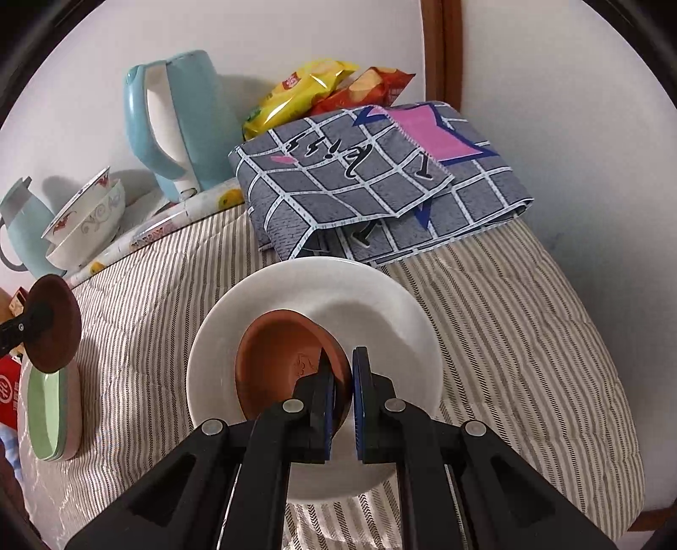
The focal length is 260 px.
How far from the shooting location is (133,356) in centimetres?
18.4

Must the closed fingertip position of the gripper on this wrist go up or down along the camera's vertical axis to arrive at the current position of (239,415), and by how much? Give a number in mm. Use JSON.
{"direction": "down", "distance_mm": 34}

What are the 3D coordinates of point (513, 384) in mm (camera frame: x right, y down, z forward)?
(116, 66, 143)

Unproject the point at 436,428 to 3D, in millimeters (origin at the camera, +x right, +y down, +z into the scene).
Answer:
(29, 44, 69)

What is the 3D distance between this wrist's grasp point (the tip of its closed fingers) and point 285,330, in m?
0.034

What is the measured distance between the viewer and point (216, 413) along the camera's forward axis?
0.361 feet

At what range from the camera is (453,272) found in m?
0.200

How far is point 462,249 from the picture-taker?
0.211 m

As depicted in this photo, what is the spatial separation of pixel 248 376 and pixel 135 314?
20.3 cm

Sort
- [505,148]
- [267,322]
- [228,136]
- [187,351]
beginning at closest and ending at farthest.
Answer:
[267,322]
[187,351]
[228,136]
[505,148]

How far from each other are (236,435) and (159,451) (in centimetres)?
15.4

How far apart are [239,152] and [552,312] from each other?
0.329 metres

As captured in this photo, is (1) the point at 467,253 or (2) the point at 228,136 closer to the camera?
(1) the point at 467,253

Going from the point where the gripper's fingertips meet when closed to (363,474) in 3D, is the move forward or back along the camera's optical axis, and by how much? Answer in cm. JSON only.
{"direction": "back", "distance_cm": 4.3}

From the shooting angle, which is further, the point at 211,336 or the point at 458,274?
the point at 458,274

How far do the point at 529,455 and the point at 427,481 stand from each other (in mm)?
138

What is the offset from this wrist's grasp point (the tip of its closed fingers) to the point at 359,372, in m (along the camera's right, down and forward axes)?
(0.005, -0.004, -0.031)

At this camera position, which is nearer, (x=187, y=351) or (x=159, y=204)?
(x=187, y=351)

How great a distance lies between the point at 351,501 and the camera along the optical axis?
0.115 m

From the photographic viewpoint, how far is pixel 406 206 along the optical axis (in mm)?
206

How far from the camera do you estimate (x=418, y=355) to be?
0.374 feet

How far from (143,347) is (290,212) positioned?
7.45 inches

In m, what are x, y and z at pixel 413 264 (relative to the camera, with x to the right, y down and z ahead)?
(0.057, -0.019, 0.207)

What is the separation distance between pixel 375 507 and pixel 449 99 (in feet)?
1.940

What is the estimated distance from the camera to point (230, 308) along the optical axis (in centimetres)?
13.4

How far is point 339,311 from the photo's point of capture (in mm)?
147

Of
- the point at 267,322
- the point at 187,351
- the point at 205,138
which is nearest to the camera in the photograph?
the point at 267,322
